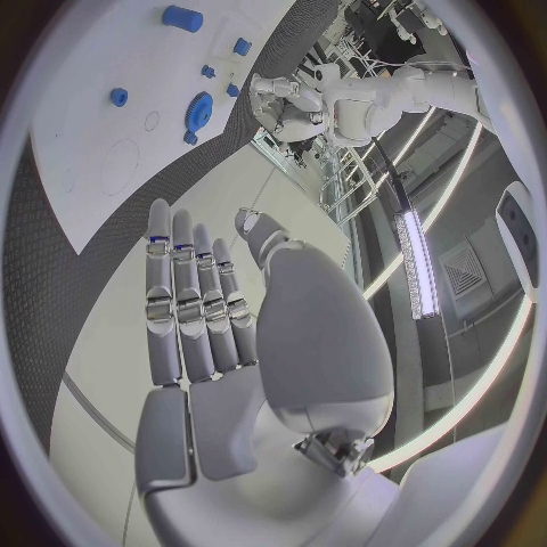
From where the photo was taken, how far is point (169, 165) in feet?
0.767

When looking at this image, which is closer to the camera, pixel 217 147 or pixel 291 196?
pixel 217 147

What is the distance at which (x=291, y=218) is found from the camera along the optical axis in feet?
4.517

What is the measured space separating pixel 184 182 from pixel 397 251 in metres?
2.935

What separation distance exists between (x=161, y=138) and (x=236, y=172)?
48.16 inches

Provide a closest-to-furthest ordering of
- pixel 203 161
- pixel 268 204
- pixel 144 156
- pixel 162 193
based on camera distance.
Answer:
pixel 144 156 → pixel 162 193 → pixel 203 161 → pixel 268 204

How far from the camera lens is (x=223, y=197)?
3.961 feet

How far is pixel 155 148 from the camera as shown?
0.546ft

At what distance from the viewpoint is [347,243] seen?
1.441m

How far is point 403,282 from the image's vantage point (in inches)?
75.46

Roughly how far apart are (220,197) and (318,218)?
91.6 centimetres

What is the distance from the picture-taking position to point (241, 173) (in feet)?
4.145

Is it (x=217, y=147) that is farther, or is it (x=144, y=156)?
(x=217, y=147)

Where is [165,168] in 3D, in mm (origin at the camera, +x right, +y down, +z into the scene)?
(-194, -161, 227)

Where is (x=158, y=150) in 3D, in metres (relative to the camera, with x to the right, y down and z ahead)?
(-0.173, -0.157, 0.178)

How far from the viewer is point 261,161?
1.318 m

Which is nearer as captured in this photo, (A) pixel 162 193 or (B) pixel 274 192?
(A) pixel 162 193

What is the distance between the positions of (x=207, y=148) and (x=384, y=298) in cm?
289.4

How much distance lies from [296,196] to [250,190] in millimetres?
441

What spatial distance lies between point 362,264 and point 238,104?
273.5 centimetres

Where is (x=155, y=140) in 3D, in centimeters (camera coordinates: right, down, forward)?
(-16.4, -15.6, 15.6)

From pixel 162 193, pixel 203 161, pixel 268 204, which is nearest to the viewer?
pixel 162 193

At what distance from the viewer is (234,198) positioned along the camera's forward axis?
125.3 cm
